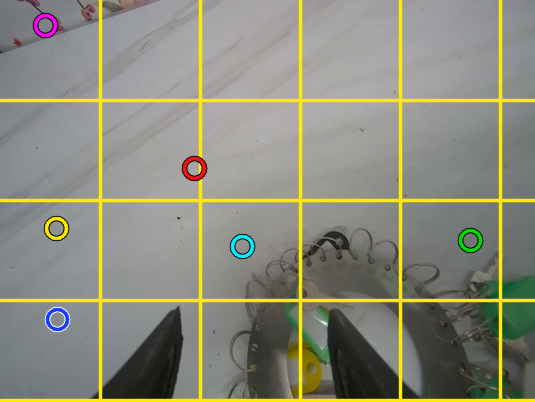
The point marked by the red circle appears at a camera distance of 22.1 cm.
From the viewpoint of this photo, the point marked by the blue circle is 19.1 cm away.
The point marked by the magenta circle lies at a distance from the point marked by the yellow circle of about 36.2 cm.
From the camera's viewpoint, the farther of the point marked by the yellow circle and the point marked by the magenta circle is the point marked by the magenta circle.
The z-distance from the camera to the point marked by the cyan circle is 19.2 cm.
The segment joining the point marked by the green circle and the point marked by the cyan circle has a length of 17.1 cm.
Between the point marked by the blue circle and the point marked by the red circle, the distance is 17.3 cm.
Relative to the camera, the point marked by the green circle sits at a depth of 17.5 cm.
